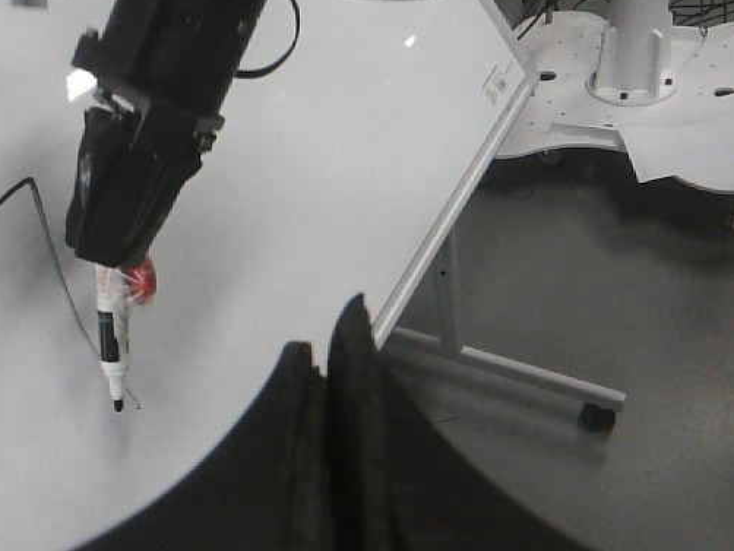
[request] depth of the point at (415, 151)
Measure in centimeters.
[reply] The depth is 62.8 cm.
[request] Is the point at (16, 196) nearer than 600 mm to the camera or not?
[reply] yes
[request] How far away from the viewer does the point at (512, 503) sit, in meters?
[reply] 0.076 m, roughly.
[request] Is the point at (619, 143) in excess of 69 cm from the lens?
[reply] yes
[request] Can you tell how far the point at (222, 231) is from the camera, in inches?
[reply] That's 18.7 in.
